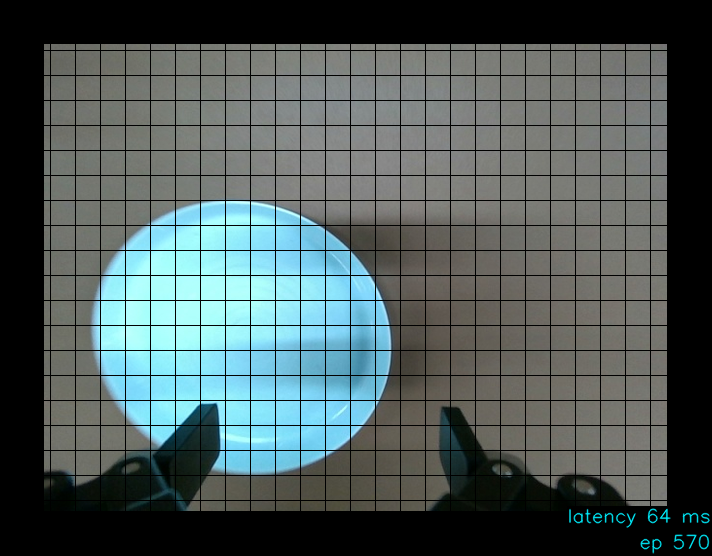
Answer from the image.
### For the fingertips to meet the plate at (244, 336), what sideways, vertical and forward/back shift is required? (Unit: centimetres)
Along the gripper's own axes, the plate at (244, 336) is offset from the fingertips by 6.4 cm left, 1.1 cm up and 8.8 cm forward.

